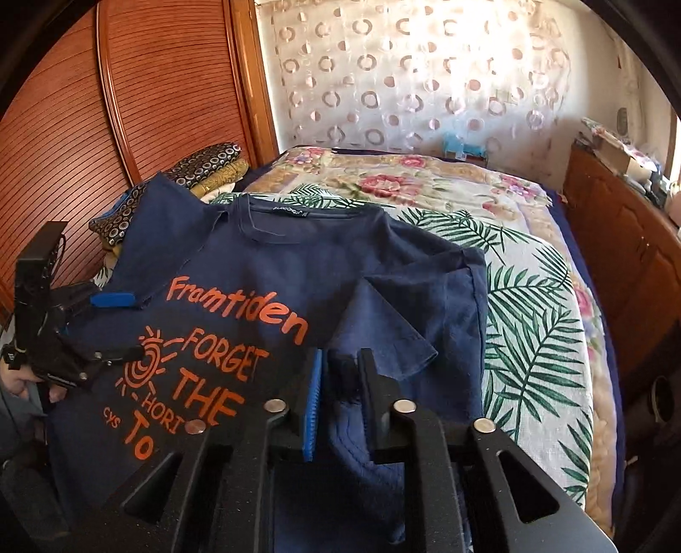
> Assess if point column 343, row 84 is at a larger distance from the camera than point column 448, row 203.
Yes
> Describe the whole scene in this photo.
A navy shirt with orange lettering and a sun design is spread out in a bedroom, with black gripper jaws in front of it and another black gripper held at the left. Behind it is a bed with floral and leaf-patterned covers. Wooden furniture stands on either side, and a patterned curtain hangs at the back.
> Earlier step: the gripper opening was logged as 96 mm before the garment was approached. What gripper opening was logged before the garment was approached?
96 mm
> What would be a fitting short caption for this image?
Handling clothing in a bedroom with grippers
> Which is closer to the camera if you compare the floral blanket near column 404, row 175 and point column 350, row 90?
The floral blanket near column 404, row 175
> Checking: how far is point column 364, row 84 from my camera right now? In centimetres, please.
148 centimetres
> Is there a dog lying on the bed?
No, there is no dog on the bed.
